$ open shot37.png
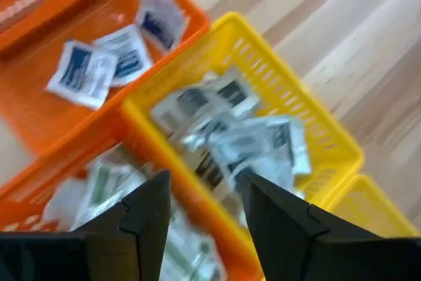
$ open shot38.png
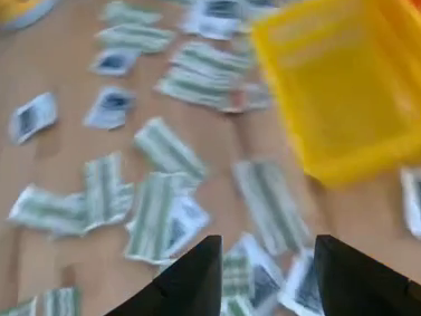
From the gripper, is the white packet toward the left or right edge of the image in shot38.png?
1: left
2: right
1: left
